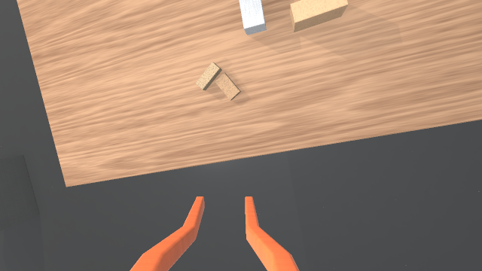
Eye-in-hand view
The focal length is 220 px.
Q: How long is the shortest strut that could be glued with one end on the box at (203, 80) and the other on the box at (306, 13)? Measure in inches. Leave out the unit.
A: 6.2
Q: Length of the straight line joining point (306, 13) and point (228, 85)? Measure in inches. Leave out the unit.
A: 7.4
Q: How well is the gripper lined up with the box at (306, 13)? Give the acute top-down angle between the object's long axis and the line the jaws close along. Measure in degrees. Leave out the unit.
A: 15
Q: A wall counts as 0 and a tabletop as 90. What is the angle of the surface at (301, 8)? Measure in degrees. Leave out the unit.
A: 90
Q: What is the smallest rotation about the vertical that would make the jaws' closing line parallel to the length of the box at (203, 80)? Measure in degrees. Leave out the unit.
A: 48
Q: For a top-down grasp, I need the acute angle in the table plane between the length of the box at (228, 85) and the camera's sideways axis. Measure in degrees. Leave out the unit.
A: 49
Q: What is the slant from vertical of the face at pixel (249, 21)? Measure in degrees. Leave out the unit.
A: 90
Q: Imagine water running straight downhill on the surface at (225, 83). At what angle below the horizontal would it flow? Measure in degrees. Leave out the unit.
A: 0
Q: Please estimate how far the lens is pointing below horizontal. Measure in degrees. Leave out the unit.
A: 77
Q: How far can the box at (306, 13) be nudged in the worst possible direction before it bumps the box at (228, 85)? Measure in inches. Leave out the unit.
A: 5.9
